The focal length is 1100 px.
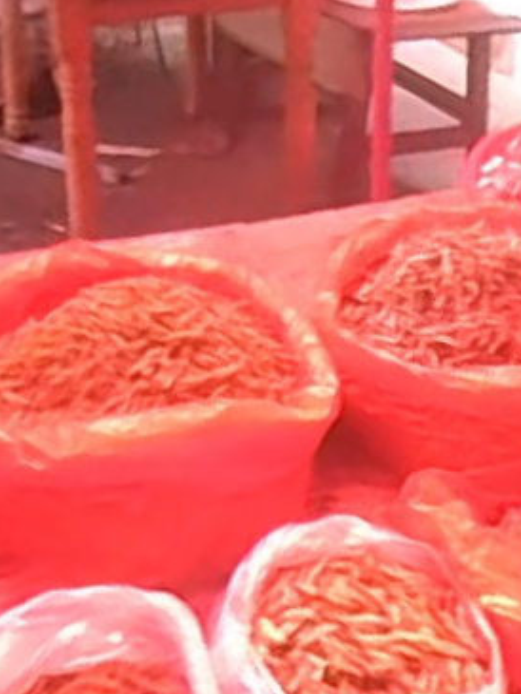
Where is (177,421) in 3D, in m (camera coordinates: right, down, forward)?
(-0.058, 0.052, 0.790)

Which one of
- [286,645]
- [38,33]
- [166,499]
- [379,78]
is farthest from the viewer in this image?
[38,33]

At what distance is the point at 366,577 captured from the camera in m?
0.764

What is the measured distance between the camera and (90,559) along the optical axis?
82.2 centimetres

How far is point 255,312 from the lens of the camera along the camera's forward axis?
3.325 ft

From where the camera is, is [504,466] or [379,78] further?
[379,78]

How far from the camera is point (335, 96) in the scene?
2207mm

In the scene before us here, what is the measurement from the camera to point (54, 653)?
0.716m

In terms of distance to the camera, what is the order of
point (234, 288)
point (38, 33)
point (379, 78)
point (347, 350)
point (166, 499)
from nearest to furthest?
1. point (166, 499)
2. point (347, 350)
3. point (234, 288)
4. point (379, 78)
5. point (38, 33)

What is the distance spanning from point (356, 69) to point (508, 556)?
5.077 ft

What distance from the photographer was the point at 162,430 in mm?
785

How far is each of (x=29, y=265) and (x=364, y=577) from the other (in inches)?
17.46

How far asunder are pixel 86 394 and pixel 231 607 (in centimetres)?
22.4

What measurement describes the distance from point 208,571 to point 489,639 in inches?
8.34

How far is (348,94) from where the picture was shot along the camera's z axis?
7.191 ft

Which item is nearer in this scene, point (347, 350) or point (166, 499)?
point (166, 499)

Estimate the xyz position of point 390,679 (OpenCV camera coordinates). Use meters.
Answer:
(0.081, 0.206, 0.692)

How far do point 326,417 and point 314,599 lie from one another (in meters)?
0.154

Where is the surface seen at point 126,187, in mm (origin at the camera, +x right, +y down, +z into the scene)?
(-313, -376, 2608)

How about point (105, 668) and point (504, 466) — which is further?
point (504, 466)

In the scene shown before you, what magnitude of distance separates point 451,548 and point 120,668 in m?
0.233

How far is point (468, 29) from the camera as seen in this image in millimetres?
2194

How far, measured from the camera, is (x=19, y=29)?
2.646 meters
